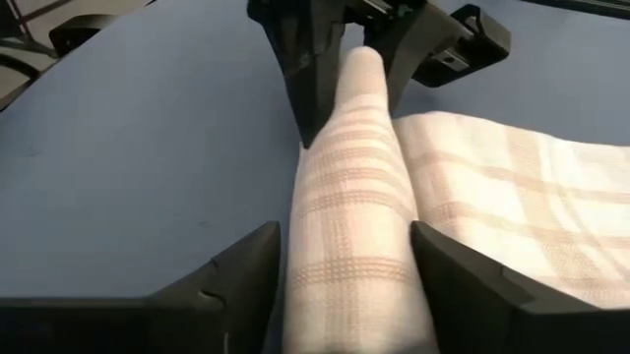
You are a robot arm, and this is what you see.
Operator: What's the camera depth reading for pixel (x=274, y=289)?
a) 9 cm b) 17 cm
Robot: a) 9 cm
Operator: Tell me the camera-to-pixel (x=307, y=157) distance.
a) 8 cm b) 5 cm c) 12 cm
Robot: c) 12 cm
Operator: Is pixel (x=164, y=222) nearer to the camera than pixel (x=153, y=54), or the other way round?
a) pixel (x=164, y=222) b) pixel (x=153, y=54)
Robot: a) pixel (x=164, y=222)
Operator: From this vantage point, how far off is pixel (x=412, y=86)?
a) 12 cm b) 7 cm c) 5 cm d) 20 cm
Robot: d) 20 cm
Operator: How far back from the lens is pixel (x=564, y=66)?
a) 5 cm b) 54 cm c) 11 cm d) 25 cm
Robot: d) 25 cm
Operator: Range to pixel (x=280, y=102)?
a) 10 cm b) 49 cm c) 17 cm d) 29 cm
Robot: c) 17 cm
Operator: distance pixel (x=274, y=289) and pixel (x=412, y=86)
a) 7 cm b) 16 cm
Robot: b) 16 cm
